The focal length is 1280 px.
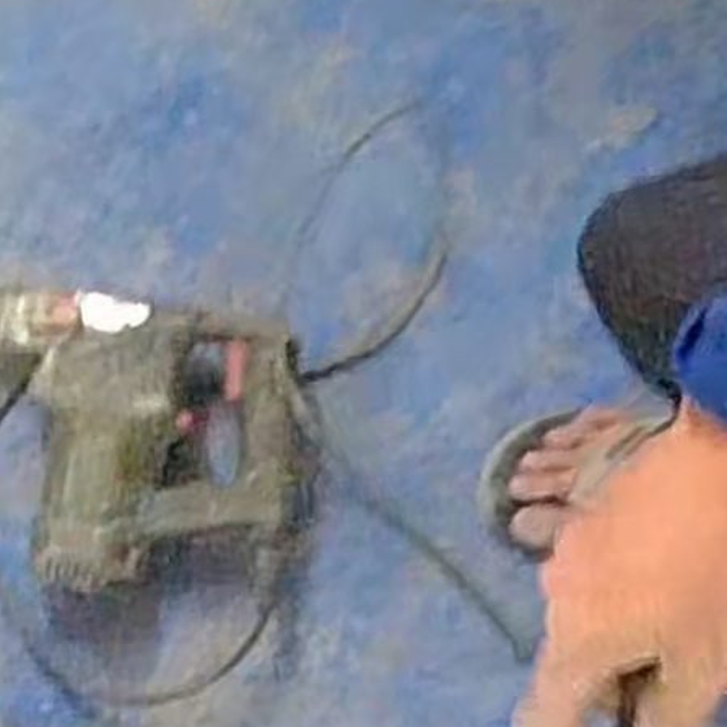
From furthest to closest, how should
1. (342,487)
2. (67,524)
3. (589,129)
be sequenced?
(589,129) → (342,487) → (67,524)

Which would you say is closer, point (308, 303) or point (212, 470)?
point (212, 470)

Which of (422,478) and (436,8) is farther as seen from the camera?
(436,8)

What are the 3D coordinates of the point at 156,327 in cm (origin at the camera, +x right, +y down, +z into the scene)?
(-15.3, -2.6, 93.7)

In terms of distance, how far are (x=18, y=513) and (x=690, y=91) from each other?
0.690 metres

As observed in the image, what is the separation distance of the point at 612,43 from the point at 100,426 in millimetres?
607

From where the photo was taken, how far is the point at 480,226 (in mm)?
1083

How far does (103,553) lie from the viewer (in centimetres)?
88.5

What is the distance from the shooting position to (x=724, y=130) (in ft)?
3.776

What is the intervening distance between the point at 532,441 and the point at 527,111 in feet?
1.046

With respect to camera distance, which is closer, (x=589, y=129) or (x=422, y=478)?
(x=422, y=478)

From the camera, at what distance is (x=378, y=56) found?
1137 millimetres

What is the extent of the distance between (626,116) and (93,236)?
484mm

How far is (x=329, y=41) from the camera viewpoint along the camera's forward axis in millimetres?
1122

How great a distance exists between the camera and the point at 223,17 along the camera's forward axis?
1.106 metres

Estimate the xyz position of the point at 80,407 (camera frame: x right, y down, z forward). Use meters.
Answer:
(-0.201, 0.032, 0.897)

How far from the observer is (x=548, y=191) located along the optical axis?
3.626 feet

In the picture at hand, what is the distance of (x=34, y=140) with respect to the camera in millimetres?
1035

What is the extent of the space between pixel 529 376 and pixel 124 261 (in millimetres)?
336

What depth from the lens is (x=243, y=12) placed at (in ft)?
3.637

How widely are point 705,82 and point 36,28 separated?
1.955 feet

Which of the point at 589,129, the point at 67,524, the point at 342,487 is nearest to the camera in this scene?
the point at 67,524

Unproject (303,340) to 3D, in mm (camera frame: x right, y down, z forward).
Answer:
(-47, -18, 997)
